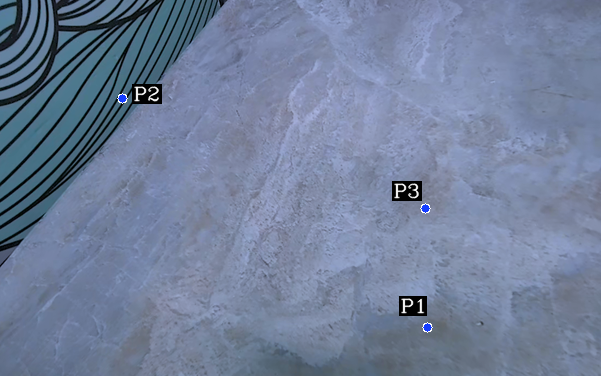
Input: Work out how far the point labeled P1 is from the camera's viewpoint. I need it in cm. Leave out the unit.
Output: 16.0
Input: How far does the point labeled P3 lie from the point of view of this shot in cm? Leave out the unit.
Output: 20.2
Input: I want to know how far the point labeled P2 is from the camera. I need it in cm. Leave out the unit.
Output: 35.3
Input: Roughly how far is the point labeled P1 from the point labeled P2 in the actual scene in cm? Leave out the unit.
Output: 32.2
